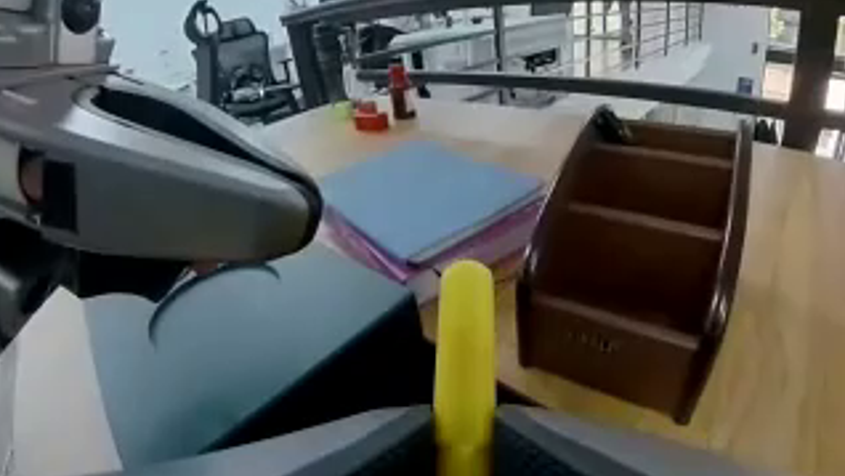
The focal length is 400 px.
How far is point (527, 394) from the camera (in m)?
0.217
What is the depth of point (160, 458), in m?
0.116
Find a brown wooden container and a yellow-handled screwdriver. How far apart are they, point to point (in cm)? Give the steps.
Brown wooden container: at (639, 248), depth ≈ 20.9 cm
Yellow-handled screwdriver: at (463, 397), depth ≈ 10.9 cm
Gap in the image plane ≈ 10.2 cm
Depth gap = 20.9 - 10.9 = 10.0 cm
Total distance = √(gap in the image plane² + depth gap²) = √(10.2² + 10.0²) = 14.3 cm
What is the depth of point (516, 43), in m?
2.719
